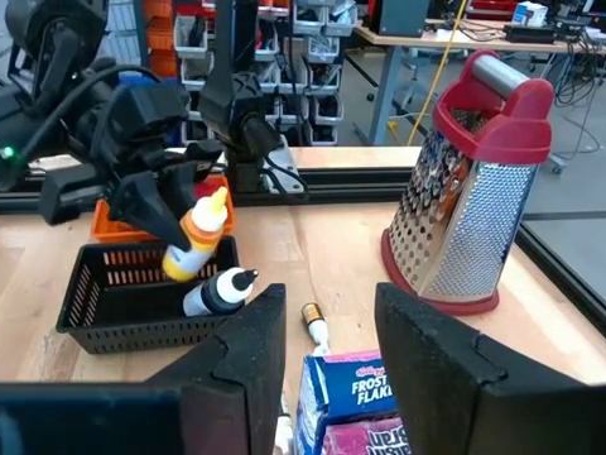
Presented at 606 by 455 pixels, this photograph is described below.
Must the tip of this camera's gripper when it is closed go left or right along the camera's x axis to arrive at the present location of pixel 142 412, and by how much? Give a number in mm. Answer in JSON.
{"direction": "left", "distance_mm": 20}

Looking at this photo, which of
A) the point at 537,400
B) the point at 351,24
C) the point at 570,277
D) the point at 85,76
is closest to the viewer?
the point at 537,400

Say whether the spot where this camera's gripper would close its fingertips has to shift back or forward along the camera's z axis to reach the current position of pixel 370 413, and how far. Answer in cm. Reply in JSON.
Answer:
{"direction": "forward", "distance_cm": 11.2}

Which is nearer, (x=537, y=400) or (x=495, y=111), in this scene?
(x=537, y=400)

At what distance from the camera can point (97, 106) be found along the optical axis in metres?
0.353

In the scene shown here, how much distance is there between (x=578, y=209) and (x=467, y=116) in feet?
7.990

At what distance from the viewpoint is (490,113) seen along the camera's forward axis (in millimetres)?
396

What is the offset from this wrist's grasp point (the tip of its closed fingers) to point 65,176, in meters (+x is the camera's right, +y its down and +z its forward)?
(-0.186, -0.058, 0.189)

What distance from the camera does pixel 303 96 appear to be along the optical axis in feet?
7.236

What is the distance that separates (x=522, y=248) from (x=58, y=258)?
59.4cm

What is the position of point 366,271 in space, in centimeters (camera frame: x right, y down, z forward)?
(7.7, 5.3, 49.8)

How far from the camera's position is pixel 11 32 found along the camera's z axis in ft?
1.052

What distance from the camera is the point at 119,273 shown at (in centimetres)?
42.4

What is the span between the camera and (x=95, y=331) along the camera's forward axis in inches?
13.55

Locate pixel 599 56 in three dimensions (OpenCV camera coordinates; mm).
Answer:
(1669, -965, 2341)

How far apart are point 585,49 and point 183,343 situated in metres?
2.782

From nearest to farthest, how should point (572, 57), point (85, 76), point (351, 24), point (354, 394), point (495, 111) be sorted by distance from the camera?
1. point (354, 394)
2. point (85, 76)
3. point (495, 111)
4. point (351, 24)
5. point (572, 57)

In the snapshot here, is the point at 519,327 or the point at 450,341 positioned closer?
the point at 450,341

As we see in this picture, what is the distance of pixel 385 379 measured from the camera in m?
0.231

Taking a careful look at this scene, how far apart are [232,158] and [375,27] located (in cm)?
176.0

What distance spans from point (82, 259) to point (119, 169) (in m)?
0.114

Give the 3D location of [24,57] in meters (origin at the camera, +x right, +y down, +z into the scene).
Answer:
(-0.248, -0.151, 0.351)

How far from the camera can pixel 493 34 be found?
2.264 meters

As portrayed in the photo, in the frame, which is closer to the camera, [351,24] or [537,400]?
[537,400]

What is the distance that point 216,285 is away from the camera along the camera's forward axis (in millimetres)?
340

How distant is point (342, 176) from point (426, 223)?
0.763 ft

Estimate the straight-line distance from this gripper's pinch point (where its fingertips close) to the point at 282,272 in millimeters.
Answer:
377
